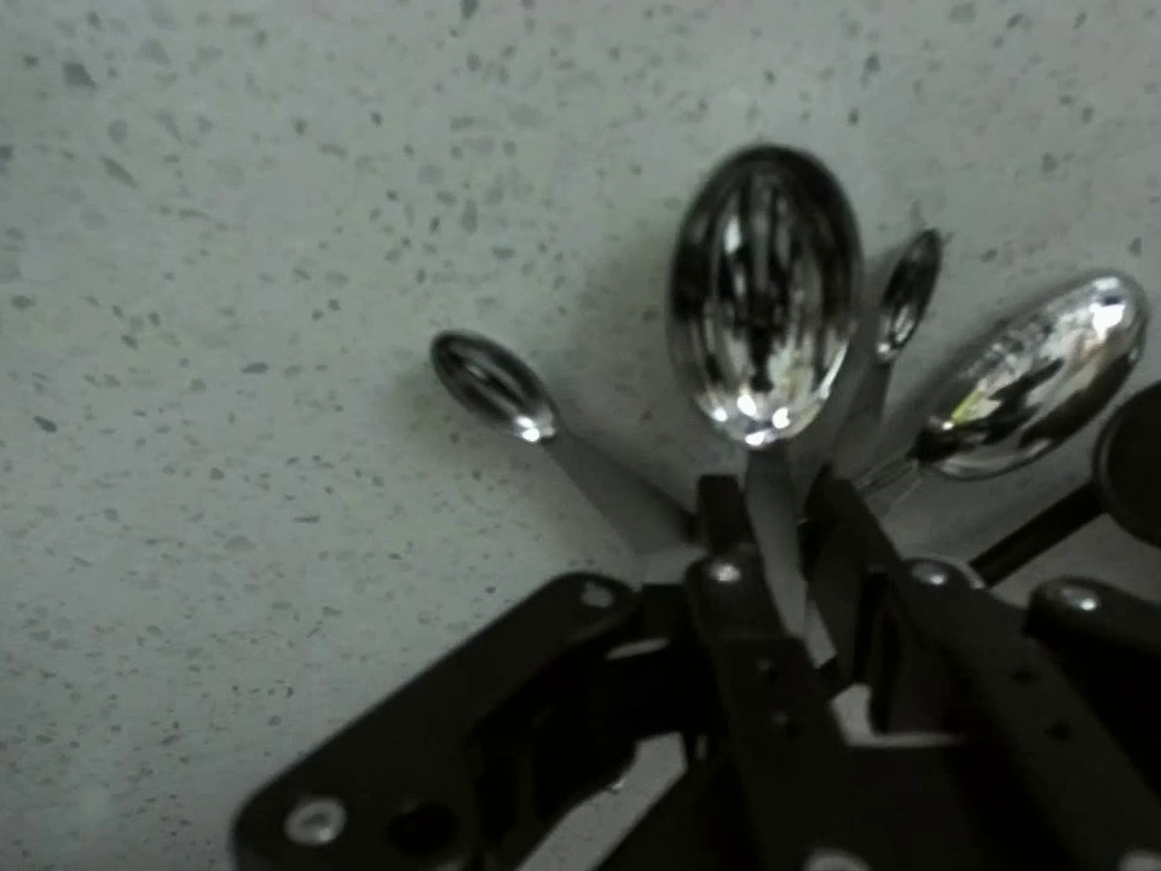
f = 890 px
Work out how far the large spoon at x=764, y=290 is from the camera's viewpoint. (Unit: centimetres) Around 13cm.
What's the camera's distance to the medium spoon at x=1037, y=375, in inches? It's 6in away.
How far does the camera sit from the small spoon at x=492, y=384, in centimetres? The depth is 14cm.
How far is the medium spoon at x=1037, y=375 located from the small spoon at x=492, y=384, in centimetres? Just about 9cm.
